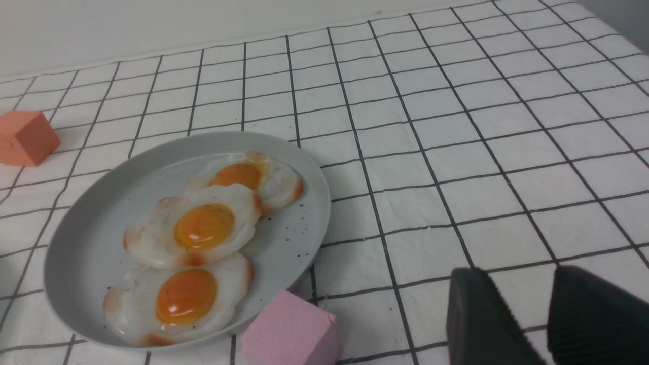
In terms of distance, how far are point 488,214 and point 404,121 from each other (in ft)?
0.39

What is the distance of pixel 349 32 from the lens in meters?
0.52

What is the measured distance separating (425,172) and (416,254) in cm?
7.7

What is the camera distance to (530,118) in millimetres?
369

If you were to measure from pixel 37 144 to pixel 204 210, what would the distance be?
198 mm

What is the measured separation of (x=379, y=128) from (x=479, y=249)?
14.3 centimetres

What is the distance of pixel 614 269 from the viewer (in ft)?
0.86

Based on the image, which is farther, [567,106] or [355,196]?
[567,106]

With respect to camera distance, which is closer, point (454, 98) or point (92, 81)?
point (454, 98)

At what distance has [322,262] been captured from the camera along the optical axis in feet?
0.95

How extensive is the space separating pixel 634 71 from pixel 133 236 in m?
0.42

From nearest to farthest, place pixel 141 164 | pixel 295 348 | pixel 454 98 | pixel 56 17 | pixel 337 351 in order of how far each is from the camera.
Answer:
pixel 295 348, pixel 337 351, pixel 141 164, pixel 454 98, pixel 56 17

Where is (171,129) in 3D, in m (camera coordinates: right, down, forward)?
(-0.147, -0.056, 0.417)

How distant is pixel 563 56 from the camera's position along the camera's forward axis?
0.43 meters

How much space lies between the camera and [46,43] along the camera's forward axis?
1.687 feet

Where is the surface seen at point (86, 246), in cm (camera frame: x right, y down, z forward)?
(-16.9, 3.8, 31.6)

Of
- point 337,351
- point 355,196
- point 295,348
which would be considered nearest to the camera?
point 295,348

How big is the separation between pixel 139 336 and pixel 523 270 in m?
0.22

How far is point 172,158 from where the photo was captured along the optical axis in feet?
1.21

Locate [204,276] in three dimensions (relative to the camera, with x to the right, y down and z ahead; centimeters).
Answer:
(-7.9, 5.2, 27.9)

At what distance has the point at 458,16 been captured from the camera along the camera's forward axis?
1.678 feet

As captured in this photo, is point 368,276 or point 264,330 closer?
point 264,330

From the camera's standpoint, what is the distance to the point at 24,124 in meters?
0.39
